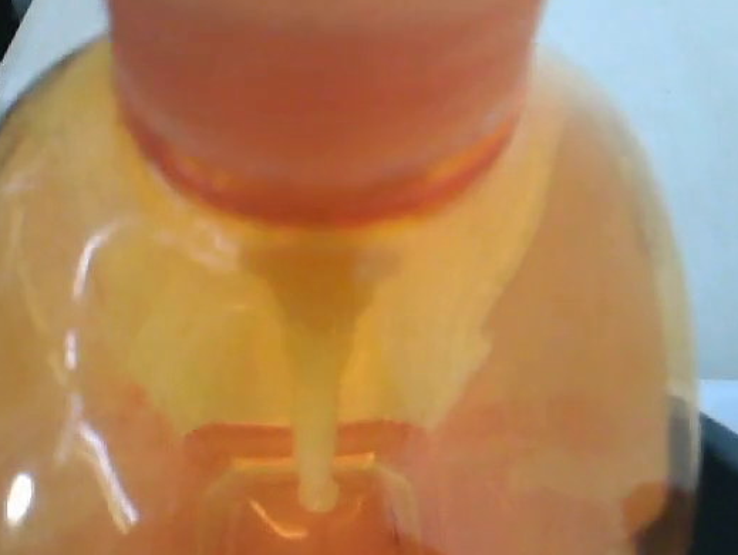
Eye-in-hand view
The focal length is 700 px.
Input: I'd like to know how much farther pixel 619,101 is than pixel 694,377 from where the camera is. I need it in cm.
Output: My estimate is 10.1 cm.
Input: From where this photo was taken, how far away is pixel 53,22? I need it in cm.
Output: Somewhere near 39.6 cm.
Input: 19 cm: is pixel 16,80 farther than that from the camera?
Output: yes
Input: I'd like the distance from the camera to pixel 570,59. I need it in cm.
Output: 41.7 cm from the camera.
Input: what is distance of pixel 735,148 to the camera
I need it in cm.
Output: Close to 38.3 cm.
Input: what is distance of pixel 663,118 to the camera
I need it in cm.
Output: Close to 39.2 cm.
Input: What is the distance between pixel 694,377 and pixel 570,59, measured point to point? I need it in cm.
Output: Close to 20.8 cm.
